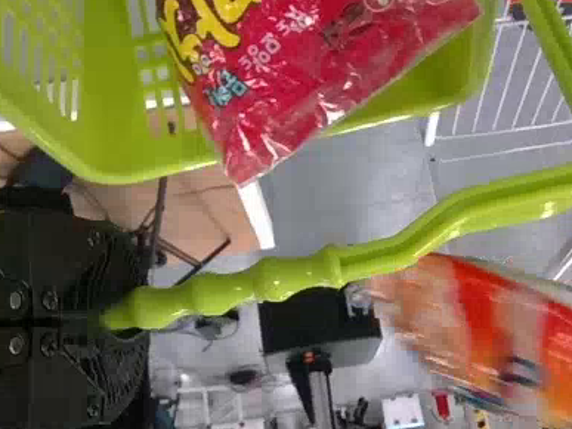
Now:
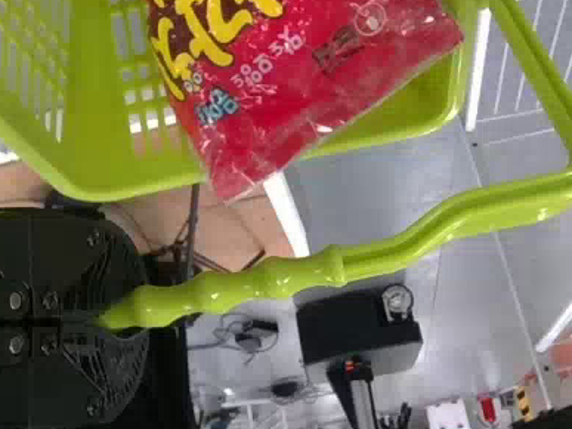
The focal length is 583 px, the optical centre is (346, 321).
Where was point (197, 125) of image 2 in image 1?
moved
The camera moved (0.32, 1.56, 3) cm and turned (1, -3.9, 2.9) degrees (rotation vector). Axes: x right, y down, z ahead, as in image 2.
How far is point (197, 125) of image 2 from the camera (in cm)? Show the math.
Match in image 1: it moved, so can't triangulate
Depth ≈ 28.3 cm
